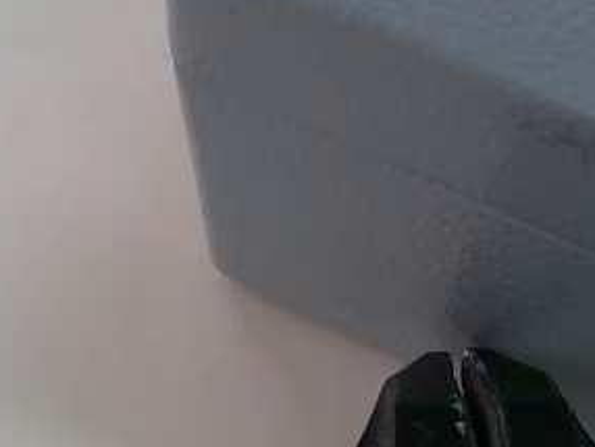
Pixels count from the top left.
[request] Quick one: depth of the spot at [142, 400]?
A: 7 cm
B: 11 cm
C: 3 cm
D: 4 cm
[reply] B: 11 cm
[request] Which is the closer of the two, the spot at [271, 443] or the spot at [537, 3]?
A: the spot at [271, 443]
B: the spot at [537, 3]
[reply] B: the spot at [537, 3]
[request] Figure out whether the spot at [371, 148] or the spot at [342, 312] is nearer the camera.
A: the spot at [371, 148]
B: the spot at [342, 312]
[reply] A: the spot at [371, 148]
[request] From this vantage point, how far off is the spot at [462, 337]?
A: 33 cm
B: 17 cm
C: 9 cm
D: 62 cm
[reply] C: 9 cm
